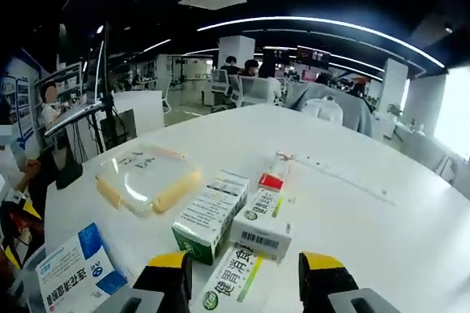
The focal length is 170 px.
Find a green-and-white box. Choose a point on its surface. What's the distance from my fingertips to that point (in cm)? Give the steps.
Where the fingertips would meet: pixel (259, 248), depth ≈ 12.8 cm
Green-and-white box: pixel (262, 227), depth ≈ 16.4 cm
Forward = object depth - fingertip depth = 16.4 - 12.8 = 3.6 cm
Right of the fingertips ≈ 0.6 cm
Down from the fingertips ≈ -0.7 cm
Straight-line distance = sqrt(forward^2 + right^2 + down^2) = sqrt(3.6^2 + 0.6^2 + (-0.7)^2) = 3.7 cm
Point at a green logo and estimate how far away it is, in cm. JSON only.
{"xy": [209, 302], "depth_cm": 12.4}
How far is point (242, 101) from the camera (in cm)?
222.3
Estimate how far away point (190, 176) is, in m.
0.306
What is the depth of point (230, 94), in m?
2.719
